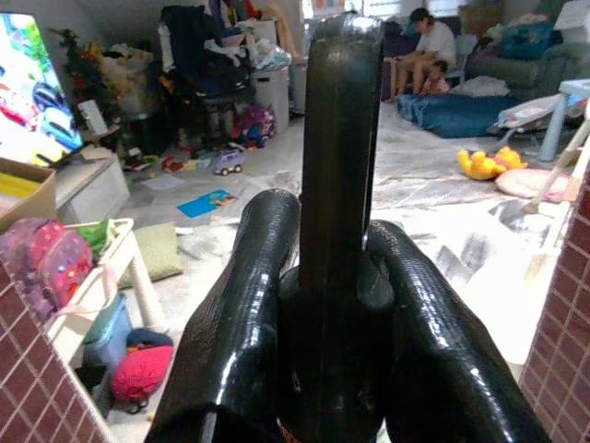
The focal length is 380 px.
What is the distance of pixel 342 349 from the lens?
0.064 m

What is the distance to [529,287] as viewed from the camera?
1.098m

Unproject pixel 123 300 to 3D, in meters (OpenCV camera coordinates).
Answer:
(-0.518, 0.239, 1.122)

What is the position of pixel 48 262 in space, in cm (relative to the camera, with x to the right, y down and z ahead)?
(-50.3, 8.6, 76.2)

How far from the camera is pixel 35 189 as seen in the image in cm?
93.3

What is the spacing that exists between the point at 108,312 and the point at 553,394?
1053 millimetres

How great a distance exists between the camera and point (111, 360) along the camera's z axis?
1.001 m

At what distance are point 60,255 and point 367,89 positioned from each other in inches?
35.24

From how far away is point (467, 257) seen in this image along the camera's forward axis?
1.394 meters

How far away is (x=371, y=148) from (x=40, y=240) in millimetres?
905

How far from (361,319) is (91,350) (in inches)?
43.21

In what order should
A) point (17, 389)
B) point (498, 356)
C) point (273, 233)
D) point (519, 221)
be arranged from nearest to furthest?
point (498, 356) → point (273, 233) → point (17, 389) → point (519, 221)

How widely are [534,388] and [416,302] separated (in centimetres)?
84.7

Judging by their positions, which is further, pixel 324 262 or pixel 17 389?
pixel 17 389

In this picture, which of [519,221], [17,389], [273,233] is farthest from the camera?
[519,221]

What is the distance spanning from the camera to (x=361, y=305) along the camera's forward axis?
0.204 ft

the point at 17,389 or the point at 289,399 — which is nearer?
the point at 289,399

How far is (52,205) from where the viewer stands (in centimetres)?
96.1

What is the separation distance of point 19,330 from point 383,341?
64.9cm

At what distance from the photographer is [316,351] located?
0.064 m

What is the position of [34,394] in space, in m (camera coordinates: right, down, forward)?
(-0.388, 0.258, 0.559)

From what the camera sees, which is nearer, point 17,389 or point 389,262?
point 389,262

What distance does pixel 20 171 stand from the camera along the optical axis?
0.957 meters
